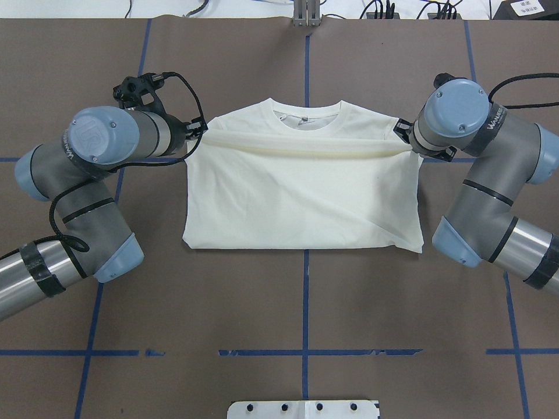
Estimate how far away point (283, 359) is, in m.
0.756
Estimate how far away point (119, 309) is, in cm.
78.3
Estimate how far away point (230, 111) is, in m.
0.938
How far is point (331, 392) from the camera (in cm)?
73.5
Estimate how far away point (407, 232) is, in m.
0.818
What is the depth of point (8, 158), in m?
0.892
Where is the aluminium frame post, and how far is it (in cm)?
(306, 13), 99.2 cm
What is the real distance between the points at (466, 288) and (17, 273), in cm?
74.1
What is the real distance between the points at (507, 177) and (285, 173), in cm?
46.0
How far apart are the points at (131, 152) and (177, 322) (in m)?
0.356
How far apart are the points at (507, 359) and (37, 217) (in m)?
0.976
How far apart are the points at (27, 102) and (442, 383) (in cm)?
107.8
